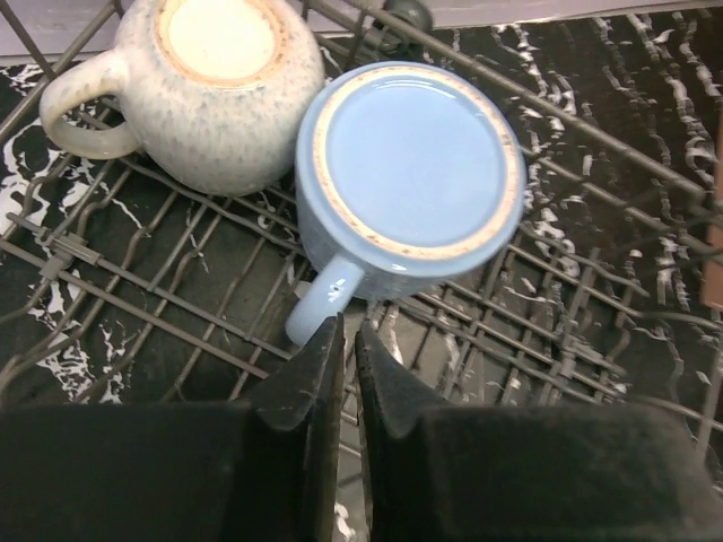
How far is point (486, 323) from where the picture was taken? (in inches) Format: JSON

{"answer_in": 10.9}

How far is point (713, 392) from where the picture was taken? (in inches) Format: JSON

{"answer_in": 11.7}

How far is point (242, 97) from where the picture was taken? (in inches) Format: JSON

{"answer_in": 7.0}

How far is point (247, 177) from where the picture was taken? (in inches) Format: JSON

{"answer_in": 8.2}

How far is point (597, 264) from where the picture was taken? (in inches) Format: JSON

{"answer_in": 11.4}

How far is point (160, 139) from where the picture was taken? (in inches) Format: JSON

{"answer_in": 7.3}

